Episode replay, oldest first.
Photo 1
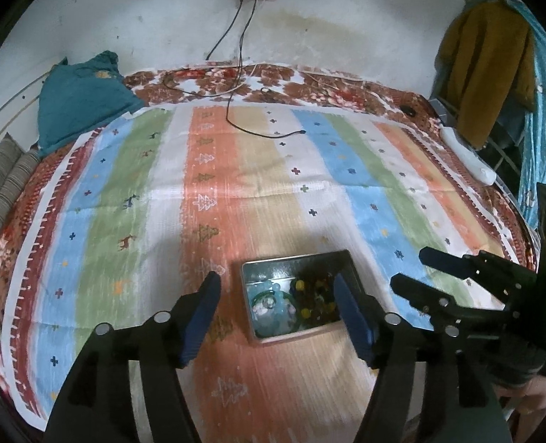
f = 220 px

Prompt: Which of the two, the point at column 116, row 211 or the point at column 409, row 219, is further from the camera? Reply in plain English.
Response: For the point at column 116, row 211 versus the point at column 409, row 219, the deeper object is the point at column 409, row 219.

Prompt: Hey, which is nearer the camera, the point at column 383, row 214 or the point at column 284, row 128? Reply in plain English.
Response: Between the point at column 383, row 214 and the point at column 284, row 128, the one that comes first in depth is the point at column 383, row 214.

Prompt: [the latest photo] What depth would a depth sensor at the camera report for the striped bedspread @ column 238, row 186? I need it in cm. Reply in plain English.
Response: The range from the camera to the striped bedspread @ column 238, row 186 is 40.6 centimetres.

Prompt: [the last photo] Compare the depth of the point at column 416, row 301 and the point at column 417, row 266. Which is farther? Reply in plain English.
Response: Comparing the point at column 416, row 301 with the point at column 417, row 266, the object at greater depth is the point at column 417, row 266.

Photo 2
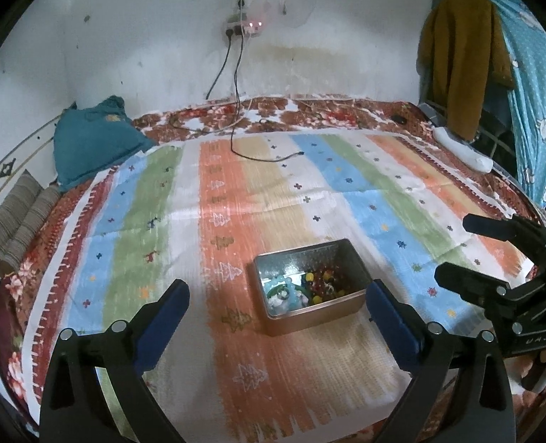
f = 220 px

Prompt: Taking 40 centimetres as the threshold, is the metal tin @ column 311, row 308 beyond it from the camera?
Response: nope

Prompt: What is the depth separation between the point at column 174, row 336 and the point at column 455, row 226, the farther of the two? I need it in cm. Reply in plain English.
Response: How much farther the point at column 455, row 226 is than the point at column 174, row 336 from the camera: 17.5 centimetres.

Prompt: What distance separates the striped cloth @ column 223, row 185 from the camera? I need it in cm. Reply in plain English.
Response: The depth of the striped cloth @ column 223, row 185 is 51.5 centimetres.

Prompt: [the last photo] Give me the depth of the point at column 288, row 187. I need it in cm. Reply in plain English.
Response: The distance between the camera and the point at column 288, row 187 comes out to 50.6 centimetres.

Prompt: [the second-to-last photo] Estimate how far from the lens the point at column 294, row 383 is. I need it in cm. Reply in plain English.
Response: The depth of the point at column 294, row 383 is 20.9 centimetres.

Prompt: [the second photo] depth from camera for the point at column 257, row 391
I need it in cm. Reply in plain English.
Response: Along the camera's viewing axis, the point at column 257, row 391 is 19.7 centimetres out.

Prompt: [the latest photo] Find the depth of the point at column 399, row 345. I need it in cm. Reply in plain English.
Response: From where the picture was taken, the point at column 399, row 345 is about 6.6 centimetres away.

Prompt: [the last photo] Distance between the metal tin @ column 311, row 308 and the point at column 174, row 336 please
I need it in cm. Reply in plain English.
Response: The real-world distance between the metal tin @ column 311, row 308 and the point at column 174, row 336 is approximately 18.3 centimetres.

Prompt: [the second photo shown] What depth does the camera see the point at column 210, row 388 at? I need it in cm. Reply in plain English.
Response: The point at column 210, row 388 sits 19.5 centimetres from the camera.

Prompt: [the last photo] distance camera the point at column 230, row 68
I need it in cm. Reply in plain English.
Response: Relative to the camera, the point at column 230, row 68 sits at a depth of 84.4 centimetres.

